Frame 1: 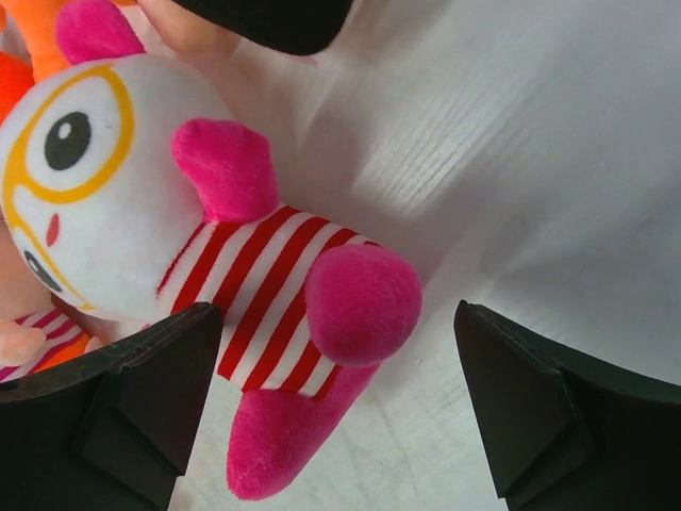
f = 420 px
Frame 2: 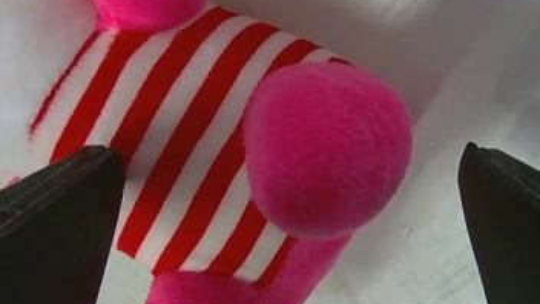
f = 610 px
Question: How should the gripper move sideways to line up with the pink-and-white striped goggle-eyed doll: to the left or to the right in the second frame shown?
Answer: left

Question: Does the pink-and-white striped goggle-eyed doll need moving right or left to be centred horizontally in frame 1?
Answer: right

